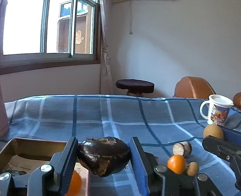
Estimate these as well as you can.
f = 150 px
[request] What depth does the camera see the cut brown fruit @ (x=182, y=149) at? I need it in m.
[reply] 0.27 m.
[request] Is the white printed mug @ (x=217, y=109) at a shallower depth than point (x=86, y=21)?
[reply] Yes.
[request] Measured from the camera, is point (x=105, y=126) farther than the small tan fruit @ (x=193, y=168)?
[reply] Yes.
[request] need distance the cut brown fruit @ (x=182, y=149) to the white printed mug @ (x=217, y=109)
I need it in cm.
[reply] 26 cm.
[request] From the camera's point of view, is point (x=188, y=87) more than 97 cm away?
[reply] Yes.
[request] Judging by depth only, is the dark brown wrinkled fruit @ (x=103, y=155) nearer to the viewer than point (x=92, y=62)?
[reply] Yes.
